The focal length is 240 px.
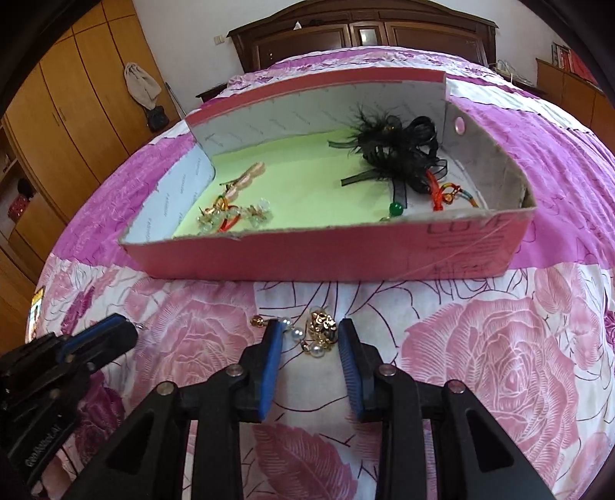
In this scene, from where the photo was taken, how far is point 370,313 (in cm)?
11.4

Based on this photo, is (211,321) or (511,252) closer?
(511,252)

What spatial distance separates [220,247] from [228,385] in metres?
0.068

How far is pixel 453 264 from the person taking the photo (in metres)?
0.101

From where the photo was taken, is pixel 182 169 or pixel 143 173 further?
pixel 143 173

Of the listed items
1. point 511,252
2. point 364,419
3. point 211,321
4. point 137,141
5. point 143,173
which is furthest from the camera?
point 137,141

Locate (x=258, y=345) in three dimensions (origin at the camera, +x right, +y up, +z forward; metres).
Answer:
(-0.021, -0.033, 0.097)

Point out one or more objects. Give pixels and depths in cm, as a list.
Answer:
- box (346, 257): 10.7 cm

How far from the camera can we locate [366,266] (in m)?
0.112

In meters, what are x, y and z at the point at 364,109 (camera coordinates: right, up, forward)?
(0.052, 0.146, 0.179)

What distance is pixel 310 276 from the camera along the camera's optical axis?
0.417ft

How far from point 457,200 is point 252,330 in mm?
163

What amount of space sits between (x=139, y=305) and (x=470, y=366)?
227 millimetres

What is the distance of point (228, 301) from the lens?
0.142 m

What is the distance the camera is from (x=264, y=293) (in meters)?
0.138

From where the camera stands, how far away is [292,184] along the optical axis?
19.9cm

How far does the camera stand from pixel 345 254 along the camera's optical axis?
105 mm

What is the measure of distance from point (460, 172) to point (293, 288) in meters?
0.168
